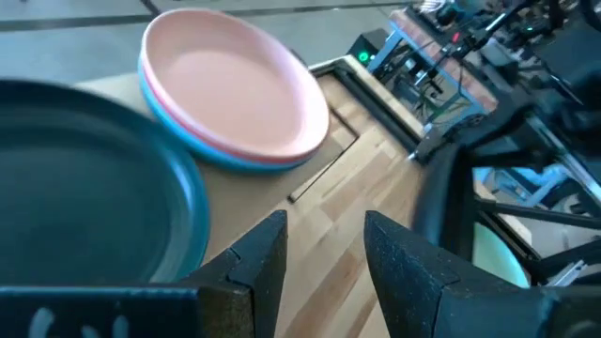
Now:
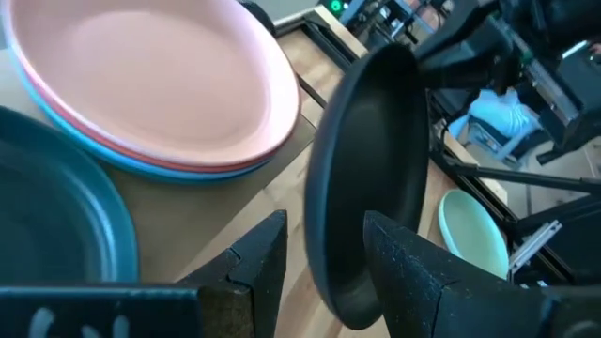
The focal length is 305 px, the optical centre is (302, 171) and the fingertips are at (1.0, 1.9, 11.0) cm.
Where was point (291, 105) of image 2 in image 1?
[323, 120]
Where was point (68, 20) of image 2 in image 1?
[174, 48]
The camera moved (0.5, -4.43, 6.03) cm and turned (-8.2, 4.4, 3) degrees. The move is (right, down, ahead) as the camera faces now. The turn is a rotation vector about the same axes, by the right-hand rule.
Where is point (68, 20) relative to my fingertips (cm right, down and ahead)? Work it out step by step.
Match in image 1: (174, 48)
Lens distortion: small
Without the rotation = (174, 48) rotated by (8.2, -4.4, -3) degrees = (126, -4)
Parallax in x = 126 - 68 = 58 px
Pixels from centre = 126 - 302 = -176 px
Depth = (focal length * move right - pixels from centre * move ahead) / parallax = (305 * 0.5 - (-176) * 6.03) / 58 = (152.5 - (-1061.28)) / 58 = 1213.78 / 58 = 20.9 cm
Right of the camera ~ -16.3 cm
Down from the camera ~ -10.5 cm
Offset = (right, down, depth) - fingertips = (-16.3, -10.5, 20.9) - (1.0, 1.9, 11.0) = (-17.3, -12.4, 9.9) cm
Is that point where the fingertips would close? no
